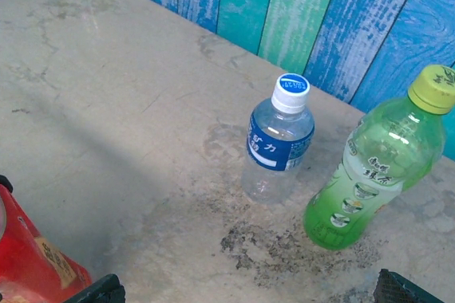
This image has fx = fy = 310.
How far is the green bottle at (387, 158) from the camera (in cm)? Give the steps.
Physical span ≈ 6.3 cm
Endpoints: (357, 126), (412, 185)
Span in pixels = √((412 - 357)² + (185 - 126)²) = 81 px
Depth = focal length × physical span / span in pixels = 310 × 6.3 / 81 = 24.1 cm
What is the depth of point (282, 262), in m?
0.346
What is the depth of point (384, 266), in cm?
36.0
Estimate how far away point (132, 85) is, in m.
0.469
